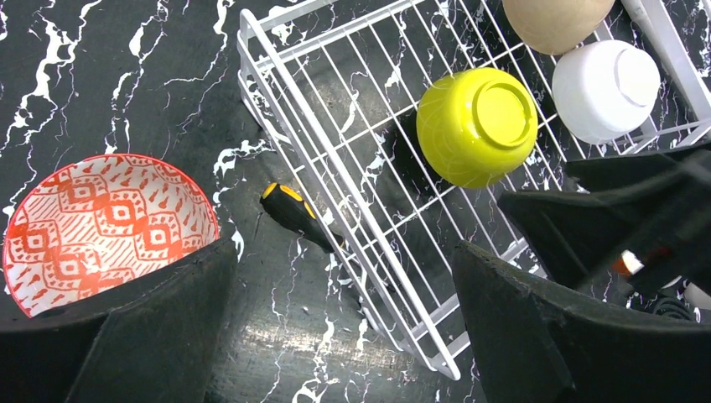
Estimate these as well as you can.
(1) Compare the depth of the red-patterned bowl at 114,217 and the black-and-yellow tool handle at 285,205; which is closer to the camera?
Solution: Going with the red-patterned bowl.
(2) What's the biggest dimension of the black-and-yellow tool handle at 285,205?
Solution: Probably 7.9 cm.
